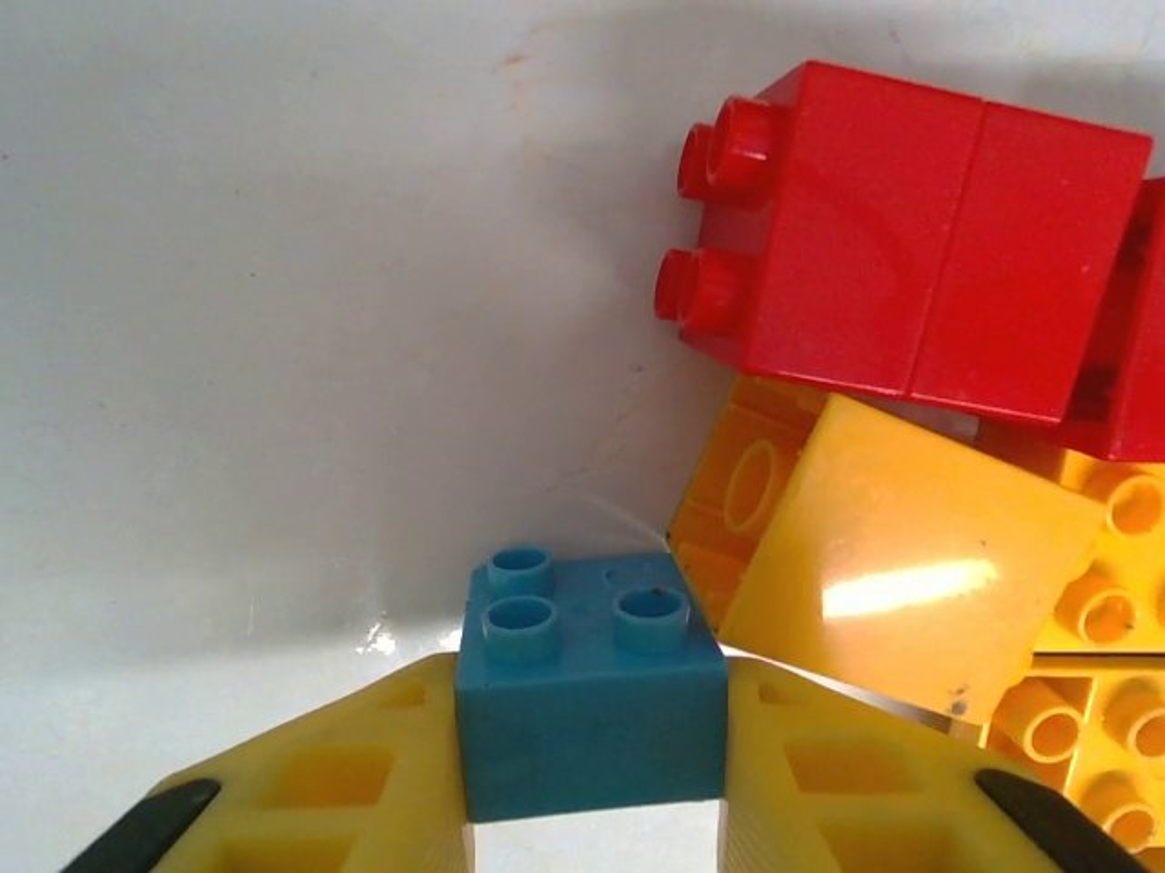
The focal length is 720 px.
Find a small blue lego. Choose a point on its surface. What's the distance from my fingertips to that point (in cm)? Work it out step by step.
Where the fingertips would meet: pixel (595, 701), depth ≈ 9.4 cm
Small blue lego: pixel (588, 701), depth ≈ 8.1 cm
Forward = object depth − fingertip depth = 8.1 − 9.4 = -1.3 cm
Right of the fingertips ≈ -0.1 cm
Down from the fingertips ≈ -0.5 cm
Distance = √(forward² + right² + down²) = √((-1.3)² + (-0.1)² + (-0.5)²) = 1.4 cm
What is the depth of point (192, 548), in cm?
10.6
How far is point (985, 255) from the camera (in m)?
0.074
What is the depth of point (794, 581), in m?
0.081
